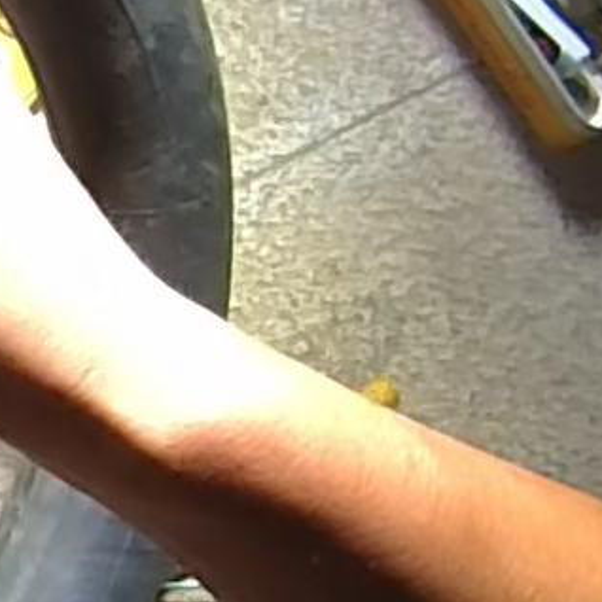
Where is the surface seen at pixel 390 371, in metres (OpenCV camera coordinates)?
(0.038, 0.030, 0.534)

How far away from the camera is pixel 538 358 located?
541 millimetres

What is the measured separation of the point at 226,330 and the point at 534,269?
1.075 feet

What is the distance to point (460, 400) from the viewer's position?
53.9cm

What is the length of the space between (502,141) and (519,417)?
0.401 ft

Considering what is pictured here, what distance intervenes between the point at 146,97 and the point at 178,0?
35 mm

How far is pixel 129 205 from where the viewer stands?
1.362ft

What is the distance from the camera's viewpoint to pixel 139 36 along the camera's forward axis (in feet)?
1.25

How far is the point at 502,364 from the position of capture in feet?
1.77

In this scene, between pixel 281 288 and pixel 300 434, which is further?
pixel 281 288

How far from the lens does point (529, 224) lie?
1.783 feet

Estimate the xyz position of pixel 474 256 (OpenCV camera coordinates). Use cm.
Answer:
(7.6, -2.1, 53.9)

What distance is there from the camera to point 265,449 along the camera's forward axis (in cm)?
21.9

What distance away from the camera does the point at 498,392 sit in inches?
21.29

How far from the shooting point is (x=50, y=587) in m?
0.43

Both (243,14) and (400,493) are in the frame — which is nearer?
(400,493)

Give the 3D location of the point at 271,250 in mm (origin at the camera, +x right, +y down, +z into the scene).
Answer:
(-13, -23, 527)

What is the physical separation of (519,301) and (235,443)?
1.123 feet

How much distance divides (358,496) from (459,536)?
0.072 ft
